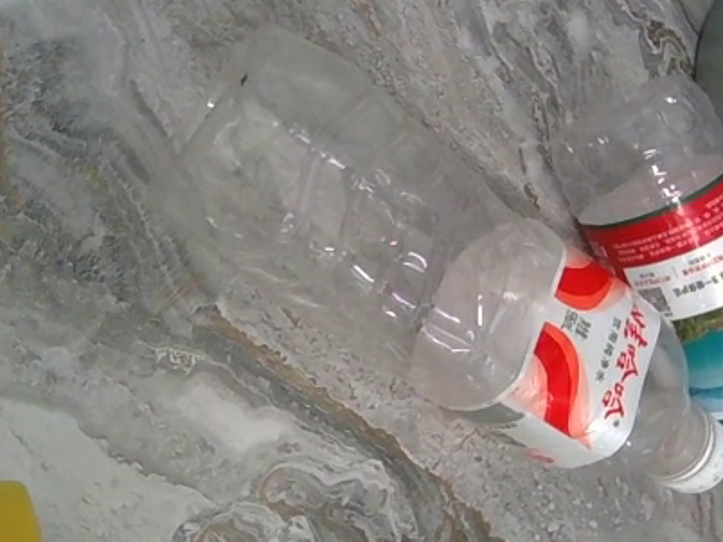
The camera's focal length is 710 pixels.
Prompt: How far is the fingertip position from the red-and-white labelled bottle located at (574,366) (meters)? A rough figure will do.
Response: 0.13 m

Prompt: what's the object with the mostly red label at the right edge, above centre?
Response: a drinks bottle

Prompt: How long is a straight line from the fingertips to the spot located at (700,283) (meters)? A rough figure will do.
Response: 0.20 m

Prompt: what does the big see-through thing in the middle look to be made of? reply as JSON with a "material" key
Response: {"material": "plastic"}

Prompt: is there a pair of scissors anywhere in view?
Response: No, there are no scissors in view.

